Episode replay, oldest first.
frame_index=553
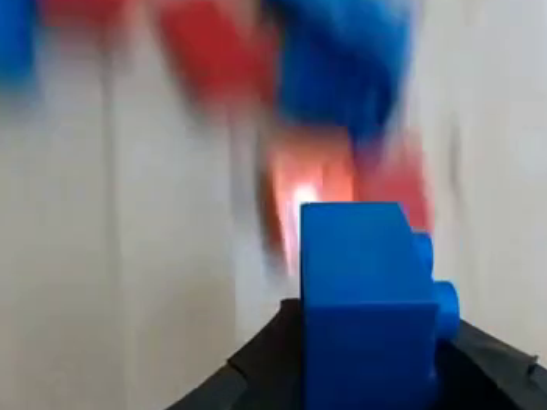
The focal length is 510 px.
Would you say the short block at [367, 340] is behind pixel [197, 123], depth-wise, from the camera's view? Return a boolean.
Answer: false
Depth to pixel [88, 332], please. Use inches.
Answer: 7.5 inches
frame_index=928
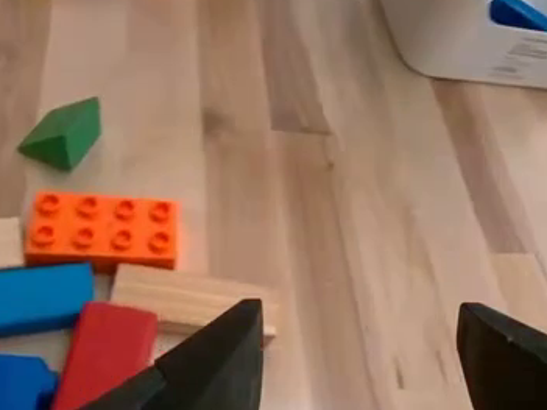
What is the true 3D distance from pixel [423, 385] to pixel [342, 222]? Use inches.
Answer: 4.0 inches
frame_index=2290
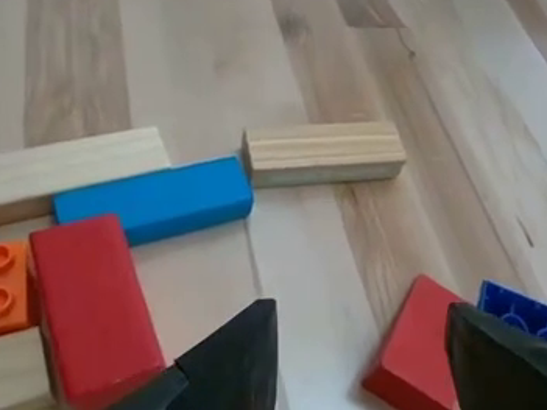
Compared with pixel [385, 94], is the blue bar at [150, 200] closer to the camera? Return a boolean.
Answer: true
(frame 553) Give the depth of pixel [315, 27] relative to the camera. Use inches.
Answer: 7.9 inches
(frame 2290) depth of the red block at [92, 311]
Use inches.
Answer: 6.5 inches
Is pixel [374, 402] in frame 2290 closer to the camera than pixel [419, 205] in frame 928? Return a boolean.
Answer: true
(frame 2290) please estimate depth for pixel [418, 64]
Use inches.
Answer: 12.0 inches
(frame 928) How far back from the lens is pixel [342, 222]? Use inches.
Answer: 11.6 inches
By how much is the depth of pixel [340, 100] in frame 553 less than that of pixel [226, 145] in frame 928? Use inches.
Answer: 4.1 inches
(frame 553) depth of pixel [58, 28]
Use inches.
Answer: 8.2 inches
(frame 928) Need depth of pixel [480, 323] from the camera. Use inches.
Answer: 3.5 inches
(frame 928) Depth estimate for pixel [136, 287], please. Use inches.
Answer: 9.0 inches
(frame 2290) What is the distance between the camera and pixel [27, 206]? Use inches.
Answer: 8.1 inches
